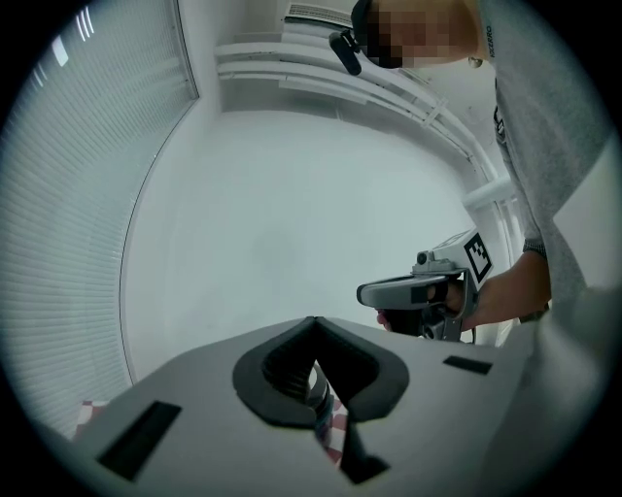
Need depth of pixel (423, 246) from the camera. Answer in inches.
About 37.1 in
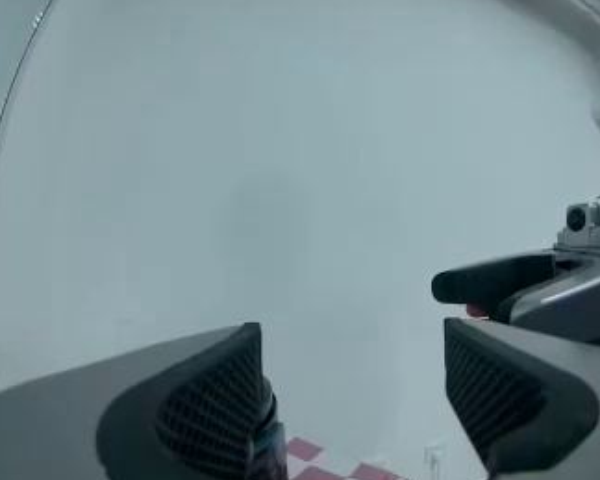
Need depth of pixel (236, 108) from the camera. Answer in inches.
About 34.2 in
